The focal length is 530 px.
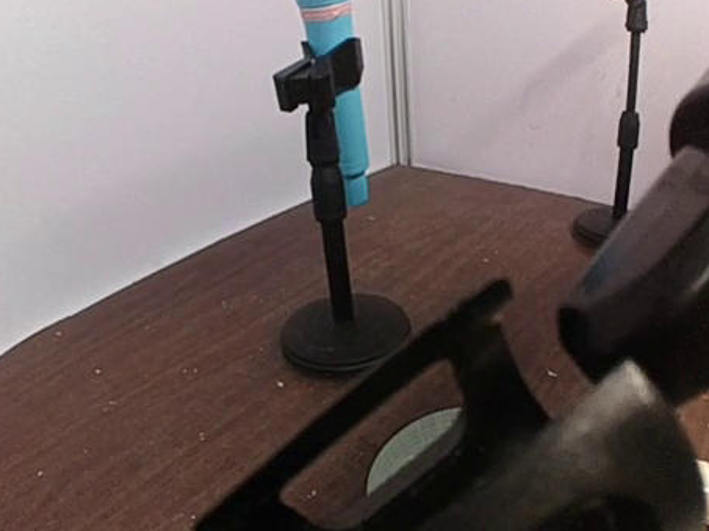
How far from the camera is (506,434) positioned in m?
0.06

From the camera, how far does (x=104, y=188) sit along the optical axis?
0.57 metres

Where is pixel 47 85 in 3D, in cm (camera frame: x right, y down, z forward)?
(-33.4, -19.8, 48.8)

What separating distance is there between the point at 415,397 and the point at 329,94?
20.9 cm

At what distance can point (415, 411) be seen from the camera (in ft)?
1.11

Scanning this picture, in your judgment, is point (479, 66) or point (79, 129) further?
point (479, 66)

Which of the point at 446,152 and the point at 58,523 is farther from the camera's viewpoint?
the point at 446,152

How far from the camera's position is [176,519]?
0.28 m

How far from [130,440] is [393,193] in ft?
1.72

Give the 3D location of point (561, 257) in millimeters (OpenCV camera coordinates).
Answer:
(221, -11, 537)

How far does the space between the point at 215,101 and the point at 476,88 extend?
1.363ft

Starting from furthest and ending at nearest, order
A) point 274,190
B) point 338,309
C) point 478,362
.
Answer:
point 274,190
point 338,309
point 478,362

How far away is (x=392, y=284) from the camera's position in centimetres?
52.1

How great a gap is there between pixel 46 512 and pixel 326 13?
0.38 meters

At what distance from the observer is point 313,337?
1.360 feet

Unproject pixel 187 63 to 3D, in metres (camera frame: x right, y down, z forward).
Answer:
(-0.211, -0.252, 0.608)

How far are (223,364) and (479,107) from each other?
60.8 cm

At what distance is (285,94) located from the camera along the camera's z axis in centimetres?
32.6

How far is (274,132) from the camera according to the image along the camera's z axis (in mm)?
737

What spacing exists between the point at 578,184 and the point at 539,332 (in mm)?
425

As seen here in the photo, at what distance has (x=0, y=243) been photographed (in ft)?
1.59

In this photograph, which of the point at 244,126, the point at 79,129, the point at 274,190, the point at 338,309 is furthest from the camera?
the point at 274,190

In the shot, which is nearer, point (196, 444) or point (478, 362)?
point (478, 362)
